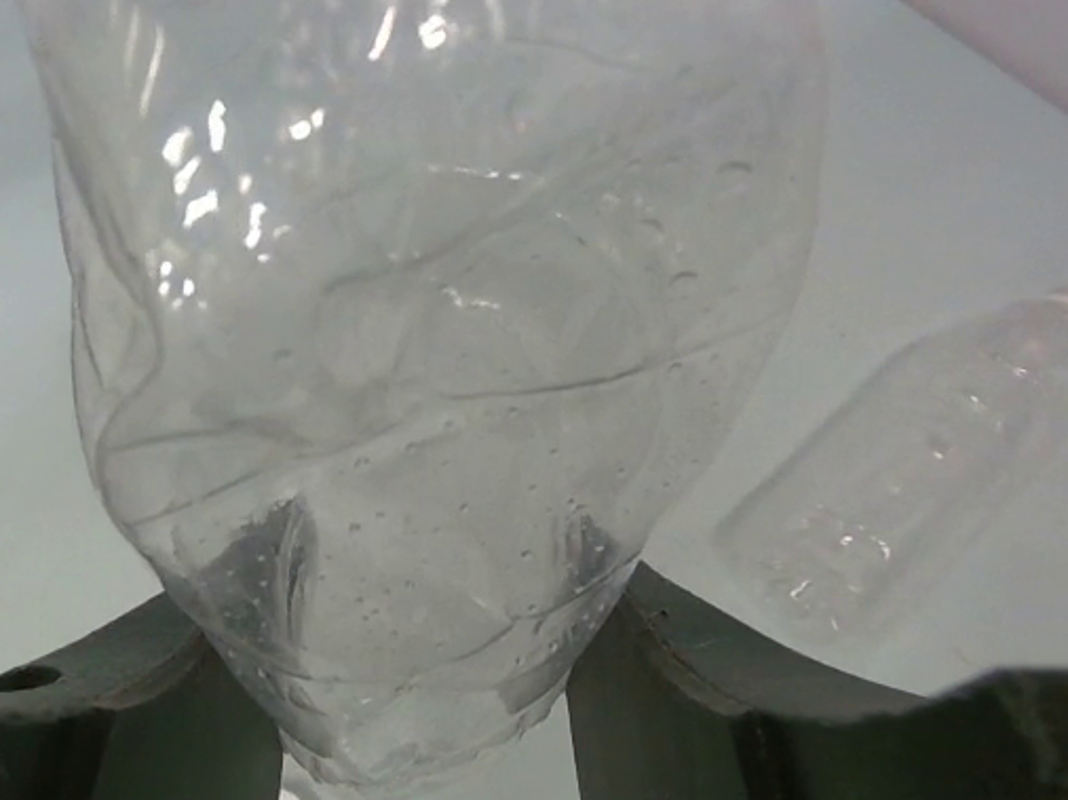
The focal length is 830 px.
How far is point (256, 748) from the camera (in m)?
0.107
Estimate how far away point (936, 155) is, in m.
0.465
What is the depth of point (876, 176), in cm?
45.6
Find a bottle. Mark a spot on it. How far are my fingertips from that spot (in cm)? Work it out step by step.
Where the fingertips would meet: at (429, 527), depth ≈ 14.9 cm
Bottle: at (845, 535), depth ≈ 34.5 cm
Ahead = object depth − fingertip depth = 34.5 − 14.9 = 19.6 cm
Right of the fingertips ≈ 17.3 cm
Down from the fingertips ≈ 2.6 cm
Total distance = √(ahead² + right² + down²) = √(19.6² + 17.3² + 2.6²) = 26.3 cm
